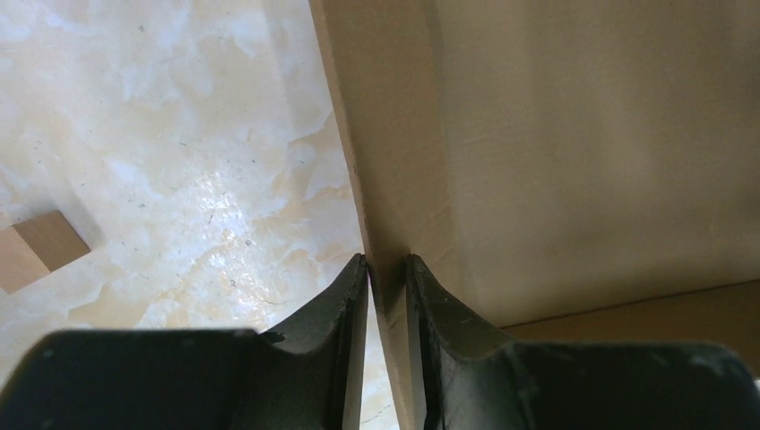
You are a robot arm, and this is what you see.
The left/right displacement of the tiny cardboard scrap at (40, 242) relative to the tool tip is 15.4cm left.
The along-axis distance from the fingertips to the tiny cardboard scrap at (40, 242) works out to 1.9cm.
